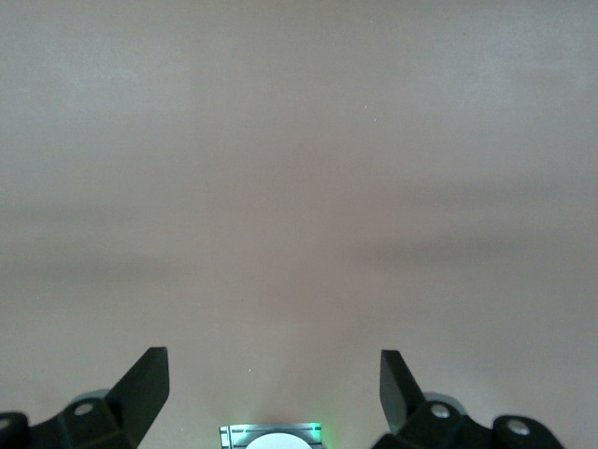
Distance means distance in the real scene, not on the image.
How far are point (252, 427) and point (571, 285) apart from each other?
625 millimetres

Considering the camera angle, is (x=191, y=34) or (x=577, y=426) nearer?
(x=191, y=34)

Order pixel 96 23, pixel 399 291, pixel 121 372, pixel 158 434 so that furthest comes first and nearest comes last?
pixel 158 434, pixel 121 372, pixel 399 291, pixel 96 23

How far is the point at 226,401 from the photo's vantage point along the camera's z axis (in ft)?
2.194

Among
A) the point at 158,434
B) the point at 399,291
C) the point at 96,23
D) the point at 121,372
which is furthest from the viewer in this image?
the point at 158,434

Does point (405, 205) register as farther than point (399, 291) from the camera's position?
No

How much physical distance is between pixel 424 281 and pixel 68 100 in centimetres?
61.1

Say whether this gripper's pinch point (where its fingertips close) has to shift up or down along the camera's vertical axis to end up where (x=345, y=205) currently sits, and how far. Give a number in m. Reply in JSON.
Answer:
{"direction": "up", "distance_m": 0.092}

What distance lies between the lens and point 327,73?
509mm

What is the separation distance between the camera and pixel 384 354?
0.138 meters

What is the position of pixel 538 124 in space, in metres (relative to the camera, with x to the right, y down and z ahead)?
(0.353, -0.150, 0.532)

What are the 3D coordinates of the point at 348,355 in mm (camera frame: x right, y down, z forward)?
(85, 231, 642)

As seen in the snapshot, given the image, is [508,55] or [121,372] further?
[121,372]

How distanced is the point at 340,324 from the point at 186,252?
28.6 centimetres

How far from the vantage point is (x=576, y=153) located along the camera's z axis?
0.545m

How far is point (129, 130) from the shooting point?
1.728 feet

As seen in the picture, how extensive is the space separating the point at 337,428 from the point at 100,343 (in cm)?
46.5

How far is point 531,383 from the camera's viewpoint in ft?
2.183

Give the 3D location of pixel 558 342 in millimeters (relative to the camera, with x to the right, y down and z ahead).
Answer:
(460, 209, 640)

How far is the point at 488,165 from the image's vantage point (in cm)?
54.9

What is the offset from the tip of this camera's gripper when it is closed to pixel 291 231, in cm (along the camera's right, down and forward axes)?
(-0.4, -5.1, 41.1)

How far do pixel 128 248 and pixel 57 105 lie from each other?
0.231m

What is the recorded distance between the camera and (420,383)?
66.1 cm

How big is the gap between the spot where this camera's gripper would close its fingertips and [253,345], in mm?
499

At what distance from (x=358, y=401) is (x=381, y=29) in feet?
2.048

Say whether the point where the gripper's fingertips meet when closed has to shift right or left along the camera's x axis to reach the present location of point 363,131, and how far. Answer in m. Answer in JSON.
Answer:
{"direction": "right", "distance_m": 0.103}

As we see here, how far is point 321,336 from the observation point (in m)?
0.630
